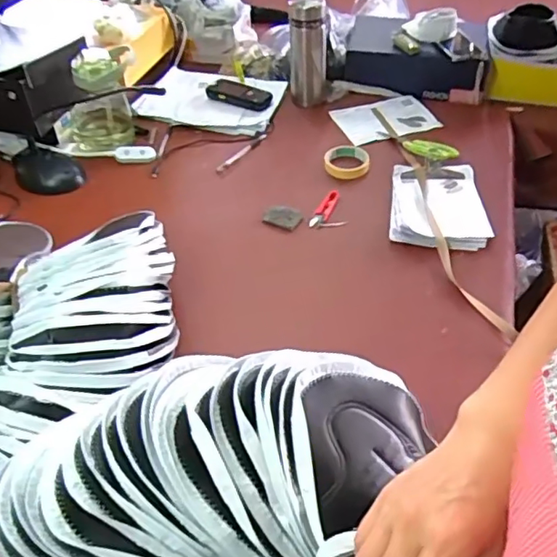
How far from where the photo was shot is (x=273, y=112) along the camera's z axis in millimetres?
1208

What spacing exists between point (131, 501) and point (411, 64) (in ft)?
3.306

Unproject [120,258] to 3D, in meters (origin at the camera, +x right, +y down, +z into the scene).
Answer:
(-0.200, -0.026, 0.741)

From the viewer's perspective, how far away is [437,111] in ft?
3.939

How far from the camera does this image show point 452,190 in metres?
1.005

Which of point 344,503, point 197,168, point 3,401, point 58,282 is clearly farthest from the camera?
point 197,168

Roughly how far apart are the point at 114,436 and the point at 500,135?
0.935 metres

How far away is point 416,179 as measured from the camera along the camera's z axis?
101.9 centimetres

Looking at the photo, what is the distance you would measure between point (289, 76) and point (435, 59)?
33.2 cm

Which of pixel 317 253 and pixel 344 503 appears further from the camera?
pixel 317 253

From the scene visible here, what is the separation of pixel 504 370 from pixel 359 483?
0.628ft

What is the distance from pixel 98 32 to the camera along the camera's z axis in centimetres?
118.3

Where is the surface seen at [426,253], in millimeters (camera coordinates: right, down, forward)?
(242, -41, 916)

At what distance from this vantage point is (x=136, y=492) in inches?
20.68

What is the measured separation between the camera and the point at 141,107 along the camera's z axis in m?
1.245

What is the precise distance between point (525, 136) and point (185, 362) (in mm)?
920

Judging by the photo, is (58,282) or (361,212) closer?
(58,282)

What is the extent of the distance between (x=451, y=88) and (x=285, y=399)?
2.976ft

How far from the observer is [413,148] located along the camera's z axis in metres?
1.076

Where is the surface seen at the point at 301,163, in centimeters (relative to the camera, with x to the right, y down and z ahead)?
(4.5, -22.1, 109.4)

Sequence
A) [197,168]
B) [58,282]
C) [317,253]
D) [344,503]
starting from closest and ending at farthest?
[344,503] → [58,282] → [317,253] → [197,168]

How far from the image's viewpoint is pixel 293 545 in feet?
1.702

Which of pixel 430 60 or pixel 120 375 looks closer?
pixel 120 375
